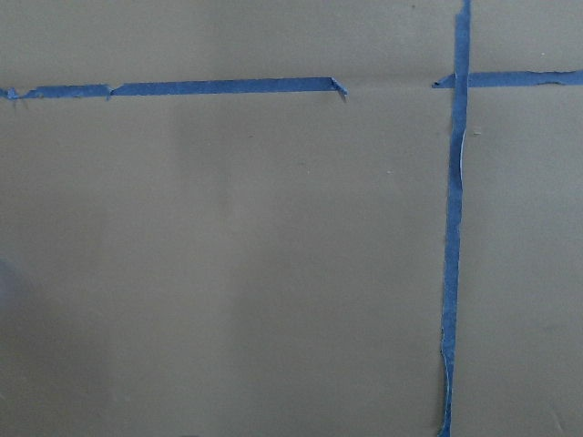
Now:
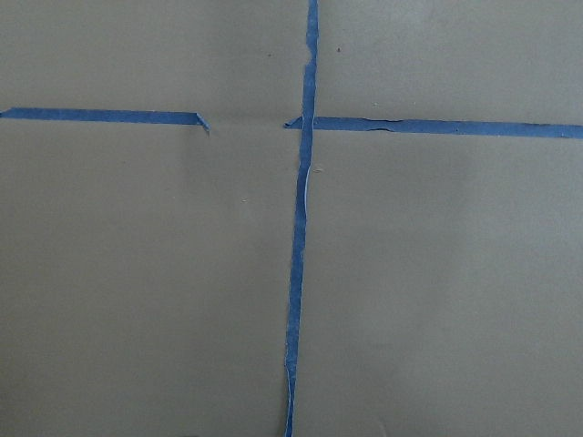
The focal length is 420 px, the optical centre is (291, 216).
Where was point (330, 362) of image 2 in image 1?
[493, 347]
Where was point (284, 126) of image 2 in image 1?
[434, 85]
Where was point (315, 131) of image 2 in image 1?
[470, 89]
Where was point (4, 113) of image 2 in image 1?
[116, 90]
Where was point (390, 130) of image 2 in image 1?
[561, 83]
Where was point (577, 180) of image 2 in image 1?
out of view
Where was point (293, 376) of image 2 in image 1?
[451, 362]
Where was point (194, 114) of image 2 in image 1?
[328, 78]
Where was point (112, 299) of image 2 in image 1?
[245, 285]
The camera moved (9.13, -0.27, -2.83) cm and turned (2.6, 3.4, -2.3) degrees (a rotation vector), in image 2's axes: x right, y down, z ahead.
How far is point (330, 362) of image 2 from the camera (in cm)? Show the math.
Match in image 1: (493, 347)
Lens distortion: small
Corrected for the turn = (493, 347) rotated by (-2.6, -3.4, 2.3) degrees = (460, 372)
Shift in x = 460 - 330 = 130 px
Pixels from centre = 460 - 291 = 169 px
Depth = (focal length · move right - pixels from centre · move ahead) / shift = (420 · 9.13 - 169 · (-2.83)) / 130 = (3834.6 - (-478.27)) / 130 = 4312.87 / 130 = 33.2 cm
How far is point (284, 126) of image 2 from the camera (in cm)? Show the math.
Match in image 1: (434, 85)
Lens distortion: small
Corrected for the turn = (434, 85) rotated by (-2.6, -3.4, 2.3) degrees = (410, 113)
Shift in x = 410 - 284 = 126 px
Pixels from centre = 410 - 291 = 119 px
Depth = (focal length · move right - pixels from centre · move ahead) / shift = (420 · 9.13 - 119 · (-2.83)) / 126 = (3834.6 - (-336.77)) / 126 = 4171.37 / 126 = 33.1 cm
